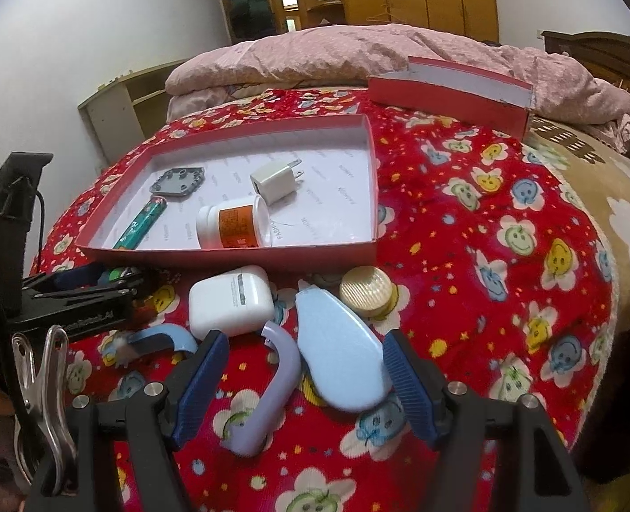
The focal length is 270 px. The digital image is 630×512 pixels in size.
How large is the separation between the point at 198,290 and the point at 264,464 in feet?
0.369

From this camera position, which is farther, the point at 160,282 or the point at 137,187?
the point at 137,187

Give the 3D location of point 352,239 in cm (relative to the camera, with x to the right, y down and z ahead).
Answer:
(2.6, -1.1, 19.2)

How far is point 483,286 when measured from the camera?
0.465 ft

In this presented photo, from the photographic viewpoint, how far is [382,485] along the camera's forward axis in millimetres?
92

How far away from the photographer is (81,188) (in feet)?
3.560

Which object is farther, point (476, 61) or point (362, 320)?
point (476, 61)

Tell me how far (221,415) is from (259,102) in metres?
0.577

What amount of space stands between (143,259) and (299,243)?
123 millimetres

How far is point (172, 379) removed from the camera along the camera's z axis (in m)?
0.076

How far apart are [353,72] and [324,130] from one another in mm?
520

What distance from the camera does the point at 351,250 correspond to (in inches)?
6.05

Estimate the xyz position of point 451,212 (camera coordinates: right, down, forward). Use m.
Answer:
(0.097, -0.031, 0.176)

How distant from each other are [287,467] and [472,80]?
2.009 ft

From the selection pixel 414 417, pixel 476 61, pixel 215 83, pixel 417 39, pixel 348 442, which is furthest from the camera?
pixel 215 83

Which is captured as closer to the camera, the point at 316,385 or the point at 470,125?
the point at 316,385

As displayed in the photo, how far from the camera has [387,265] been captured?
177 mm

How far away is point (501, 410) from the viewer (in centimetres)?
6.2

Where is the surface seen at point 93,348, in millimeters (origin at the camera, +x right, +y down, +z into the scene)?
(-181, 74, 159)

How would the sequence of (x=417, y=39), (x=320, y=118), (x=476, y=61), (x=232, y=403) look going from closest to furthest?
1. (x=232, y=403)
2. (x=320, y=118)
3. (x=476, y=61)
4. (x=417, y=39)

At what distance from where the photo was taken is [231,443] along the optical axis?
106 millimetres

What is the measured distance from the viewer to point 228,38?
7.869 feet

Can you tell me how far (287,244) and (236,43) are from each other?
3536mm
